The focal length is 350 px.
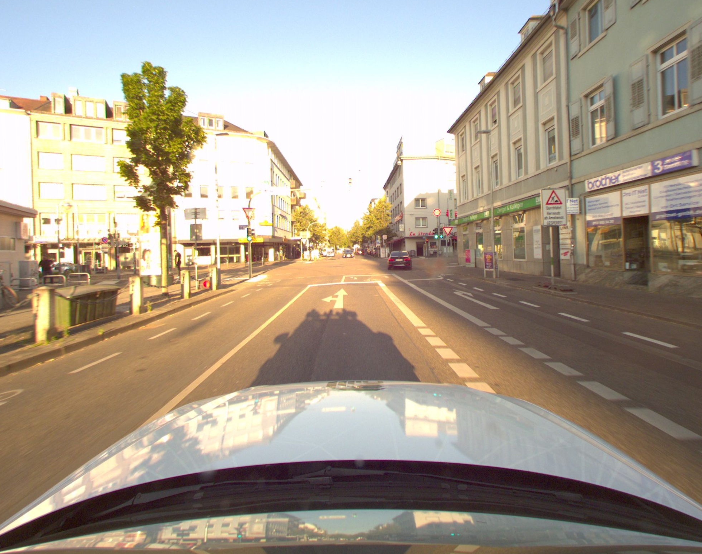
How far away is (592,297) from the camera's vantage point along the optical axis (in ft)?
31.4

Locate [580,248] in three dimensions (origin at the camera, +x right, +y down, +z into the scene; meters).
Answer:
(9.05, -1.12, 13.68)

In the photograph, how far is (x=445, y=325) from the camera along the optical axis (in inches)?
278

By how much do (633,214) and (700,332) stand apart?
21.5 ft

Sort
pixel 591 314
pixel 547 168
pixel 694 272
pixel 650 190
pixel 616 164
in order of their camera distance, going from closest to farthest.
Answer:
pixel 591 314, pixel 694 272, pixel 650 190, pixel 616 164, pixel 547 168

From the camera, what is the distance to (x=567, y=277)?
47.9 feet

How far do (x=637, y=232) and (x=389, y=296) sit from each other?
10.4m

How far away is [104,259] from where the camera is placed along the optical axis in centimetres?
3884

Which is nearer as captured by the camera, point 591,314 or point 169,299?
point 591,314

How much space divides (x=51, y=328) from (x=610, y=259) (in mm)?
17271

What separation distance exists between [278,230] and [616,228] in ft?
143

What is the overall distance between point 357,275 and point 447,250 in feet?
115

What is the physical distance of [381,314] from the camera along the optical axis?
27.0 feet

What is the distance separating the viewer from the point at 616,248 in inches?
535

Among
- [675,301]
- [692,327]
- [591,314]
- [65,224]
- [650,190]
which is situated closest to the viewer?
[692,327]

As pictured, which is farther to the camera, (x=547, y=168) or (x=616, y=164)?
(x=547, y=168)

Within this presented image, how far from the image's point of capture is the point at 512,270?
19210 mm

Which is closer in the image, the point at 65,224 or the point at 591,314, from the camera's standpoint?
the point at 591,314

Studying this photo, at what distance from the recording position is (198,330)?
7.58 meters

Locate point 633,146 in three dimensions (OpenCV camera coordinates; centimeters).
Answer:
(890, -407, 1070)

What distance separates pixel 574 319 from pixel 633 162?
6.63 m

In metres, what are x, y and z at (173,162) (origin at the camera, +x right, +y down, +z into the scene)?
(-6.03, -3.85, 11.51)

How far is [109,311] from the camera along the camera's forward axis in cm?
934
